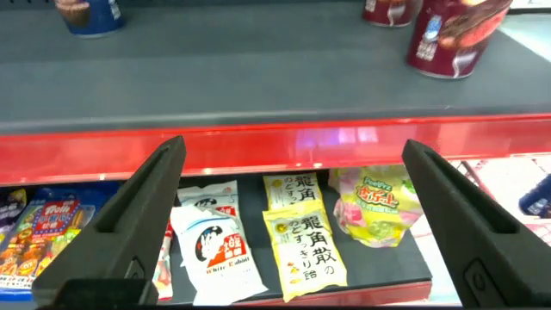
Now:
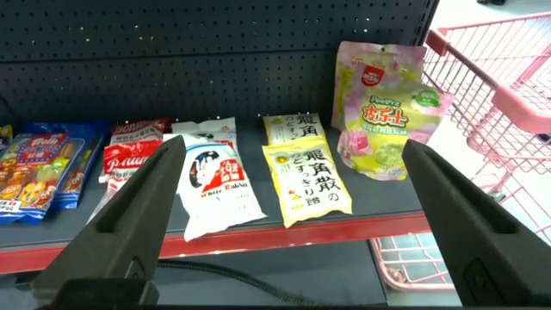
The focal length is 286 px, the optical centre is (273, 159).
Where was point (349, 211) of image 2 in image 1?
[345, 284]
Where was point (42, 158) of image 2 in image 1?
[56, 229]
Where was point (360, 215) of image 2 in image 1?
[355, 286]
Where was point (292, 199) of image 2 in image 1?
[290, 272]
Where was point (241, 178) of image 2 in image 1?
[243, 253]
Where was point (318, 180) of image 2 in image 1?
[315, 251]
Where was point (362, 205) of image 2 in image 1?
[356, 275]
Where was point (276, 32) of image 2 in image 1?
hidden
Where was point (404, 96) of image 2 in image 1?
[395, 180]
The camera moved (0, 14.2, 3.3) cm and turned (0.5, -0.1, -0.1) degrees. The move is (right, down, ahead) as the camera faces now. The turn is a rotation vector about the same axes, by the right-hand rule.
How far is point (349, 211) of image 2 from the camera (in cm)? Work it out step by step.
Same point in image 1: (345, 284)
Lens distortion: small
With the camera's turn undone = (345, 284) rotated by (-0.5, 0.1, 0.1) degrees = (346, 287)
Shift in y = 287 - 211 = 76 px
Pixels from centre = 287 - 159 = 128 px
Depth = (focal length · move down - pixels from centre · move ahead) / shift = (286 · 14.2 - 128 · 3.3) / 76 = (4061.2 - 422.4) / 76 = 3638.8 / 76 = 47.9 cm
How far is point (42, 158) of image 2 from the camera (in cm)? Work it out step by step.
Same point in image 1: (56, 229)
Lens distortion: small
With the camera's turn undone = (56, 229) rotated by (-0.5, 0.1, 0.1) degrees = (56, 231)
Shift in y = 231 - 158 = 73 px
Pixels from centre = 231 - 159 = 72 px
Depth = (focal length · move down - pixels from centre · move ahead) / shift = (286 · 14.2 - 72 · 3.3) / 73 = (4061.2 - 237.6) / 73 = 3823.6 / 73 = 52.4 cm
